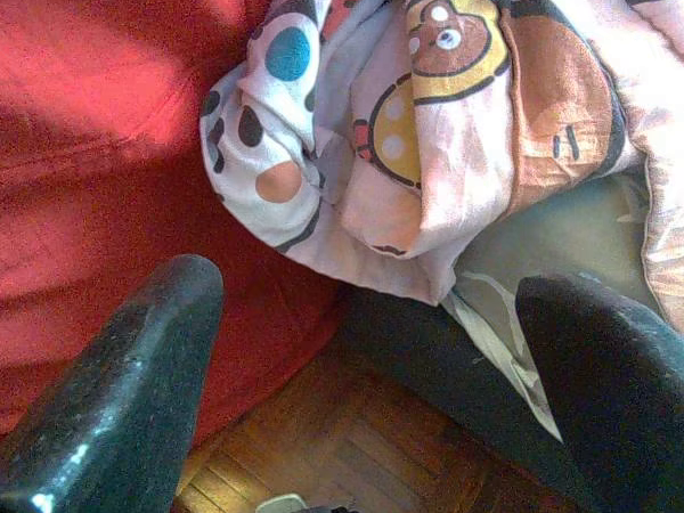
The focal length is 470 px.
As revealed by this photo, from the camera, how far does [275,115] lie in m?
0.236

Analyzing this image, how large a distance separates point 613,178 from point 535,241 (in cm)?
6.0

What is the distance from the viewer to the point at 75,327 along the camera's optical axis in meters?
0.276

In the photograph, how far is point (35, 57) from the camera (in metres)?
0.150

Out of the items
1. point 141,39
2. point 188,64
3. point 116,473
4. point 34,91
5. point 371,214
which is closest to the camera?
point 116,473

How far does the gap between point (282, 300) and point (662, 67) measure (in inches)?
13.28

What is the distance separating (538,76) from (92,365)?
0.229 m

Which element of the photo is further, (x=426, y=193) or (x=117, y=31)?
(x=426, y=193)

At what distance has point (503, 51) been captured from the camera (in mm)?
226

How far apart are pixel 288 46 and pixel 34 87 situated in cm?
11.9

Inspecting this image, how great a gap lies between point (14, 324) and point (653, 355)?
284mm

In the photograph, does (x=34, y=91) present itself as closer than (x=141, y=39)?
Yes

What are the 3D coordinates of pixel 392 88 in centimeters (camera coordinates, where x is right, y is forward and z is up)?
(2.7, 24.7, 9.1)

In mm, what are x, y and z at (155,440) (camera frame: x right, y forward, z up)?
(-27, 65, -27)

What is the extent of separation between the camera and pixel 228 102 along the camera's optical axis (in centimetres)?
24.2

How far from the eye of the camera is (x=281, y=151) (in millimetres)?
244

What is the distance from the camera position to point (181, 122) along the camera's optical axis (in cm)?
23.7

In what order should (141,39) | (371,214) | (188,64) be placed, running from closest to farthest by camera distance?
(141,39) → (188,64) → (371,214)

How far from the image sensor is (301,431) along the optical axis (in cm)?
57.0

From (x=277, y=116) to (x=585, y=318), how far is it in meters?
0.195

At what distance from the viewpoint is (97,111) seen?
0.185m

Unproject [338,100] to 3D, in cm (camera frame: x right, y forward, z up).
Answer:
(-0.3, 25.6, 8.7)

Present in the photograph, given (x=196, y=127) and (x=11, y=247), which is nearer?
(x=11, y=247)
